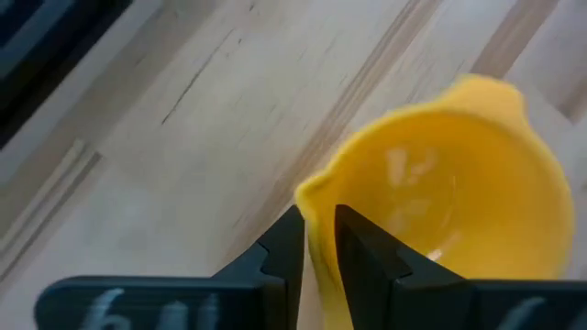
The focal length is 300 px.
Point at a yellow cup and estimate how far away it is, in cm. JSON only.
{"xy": [447, 172], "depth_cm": 11.5}
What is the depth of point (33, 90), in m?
0.10
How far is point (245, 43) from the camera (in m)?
0.12
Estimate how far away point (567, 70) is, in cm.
13.6
